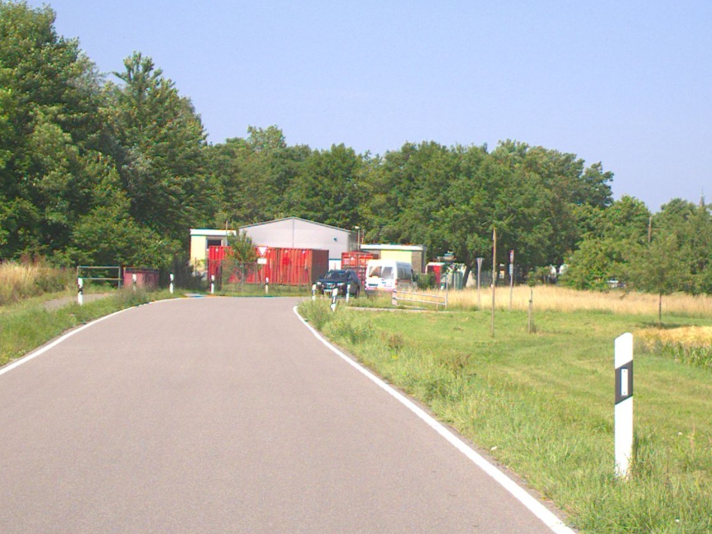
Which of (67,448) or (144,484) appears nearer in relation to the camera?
(144,484)

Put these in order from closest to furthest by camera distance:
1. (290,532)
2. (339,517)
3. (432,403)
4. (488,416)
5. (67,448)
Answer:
(290,532) → (339,517) → (67,448) → (488,416) → (432,403)

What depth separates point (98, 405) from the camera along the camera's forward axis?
81.7 ft

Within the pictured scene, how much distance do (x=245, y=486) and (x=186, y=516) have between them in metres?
2.11

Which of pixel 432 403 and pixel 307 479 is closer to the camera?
pixel 307 479

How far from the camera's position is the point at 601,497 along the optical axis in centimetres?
1419

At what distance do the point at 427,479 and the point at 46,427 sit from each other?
246 inches

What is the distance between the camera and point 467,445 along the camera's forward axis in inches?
783

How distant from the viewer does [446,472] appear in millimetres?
17142

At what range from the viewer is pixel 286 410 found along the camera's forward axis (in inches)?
956

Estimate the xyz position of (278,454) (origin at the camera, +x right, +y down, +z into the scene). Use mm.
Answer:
(-656, 1585, 18686)

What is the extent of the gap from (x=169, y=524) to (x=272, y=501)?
157 centimetres

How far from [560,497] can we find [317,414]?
349 inches

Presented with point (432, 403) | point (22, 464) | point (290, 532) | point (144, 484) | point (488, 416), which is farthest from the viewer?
point (432, 403)

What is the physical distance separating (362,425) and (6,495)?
7564mm

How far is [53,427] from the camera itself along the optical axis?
21.5 meters

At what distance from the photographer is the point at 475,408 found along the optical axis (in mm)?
23171

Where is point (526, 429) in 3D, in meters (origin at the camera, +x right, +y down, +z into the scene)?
(1.52, 1.44, 19.66)

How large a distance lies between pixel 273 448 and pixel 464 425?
3.57 meters

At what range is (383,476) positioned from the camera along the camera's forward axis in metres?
16.9

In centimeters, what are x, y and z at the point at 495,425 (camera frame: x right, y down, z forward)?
(134, 151, 2114)

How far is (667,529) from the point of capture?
13.2 metres

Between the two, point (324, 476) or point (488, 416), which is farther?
point (488, 416)
